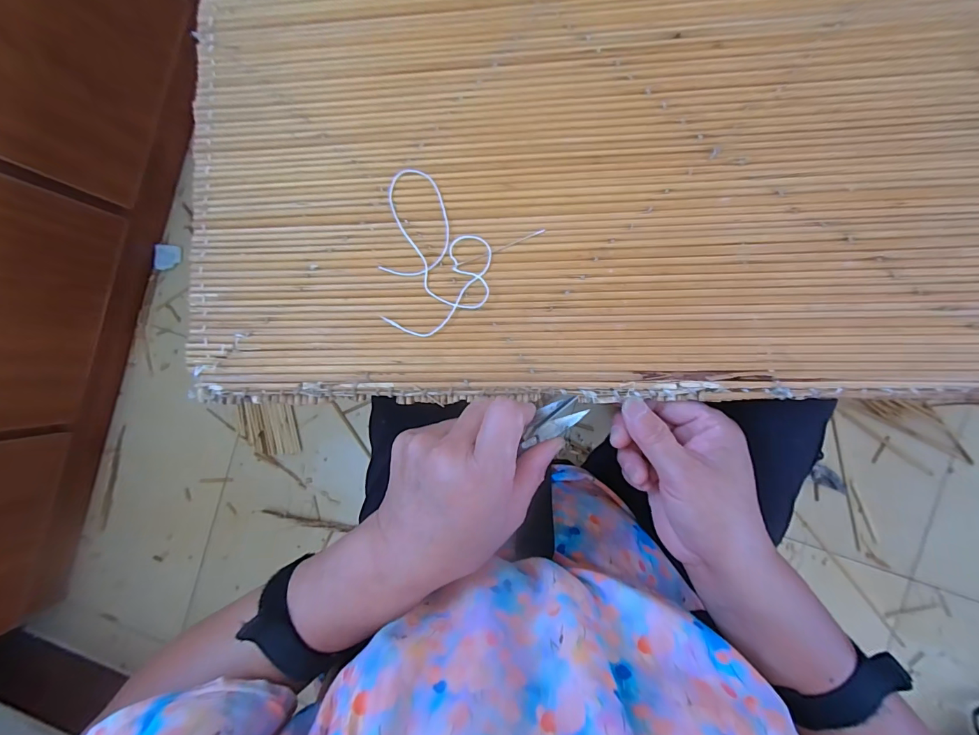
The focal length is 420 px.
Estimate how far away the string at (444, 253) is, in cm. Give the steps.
Edges: (418, 169), (418, 338)
True size ≈ 11.1 cm
Size in the image = 338 − 169 = 169 px
Depth = focal length × true size / size in the image = 420 × 11.1 / 169 = 27.6 cm
